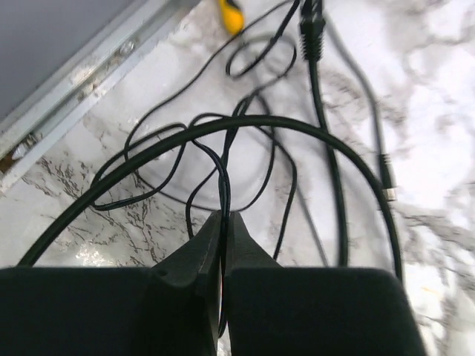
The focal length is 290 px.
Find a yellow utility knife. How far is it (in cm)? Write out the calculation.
Location: (231, 12)
Edges: (223, 18), (243, 13)
Span in pixels = √((243 - 223)² + (18 - 13)²) = 21 px
True span ≈ 1.3 cm
Distance = focal length · true span / span in pixels = 290 · 1.3 / 21 = 18.0 cm
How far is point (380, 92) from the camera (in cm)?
21.9
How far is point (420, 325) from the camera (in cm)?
22.7
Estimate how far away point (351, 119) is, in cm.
21.5
